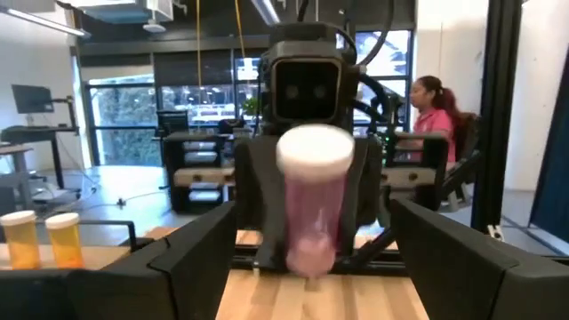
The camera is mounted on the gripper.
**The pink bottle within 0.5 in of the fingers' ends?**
No.

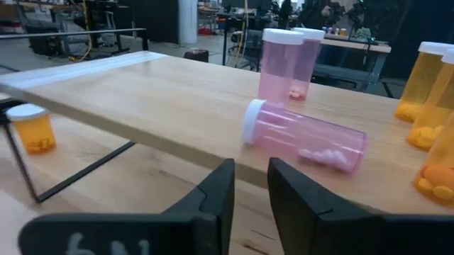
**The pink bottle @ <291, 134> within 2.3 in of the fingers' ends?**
Yes.

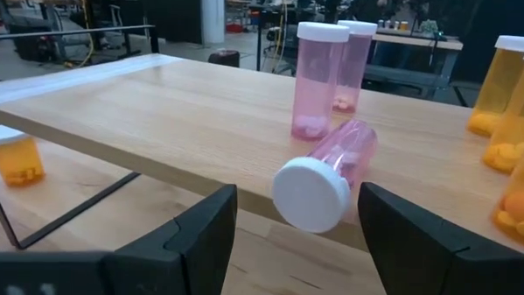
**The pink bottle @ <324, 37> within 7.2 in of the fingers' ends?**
Yes.

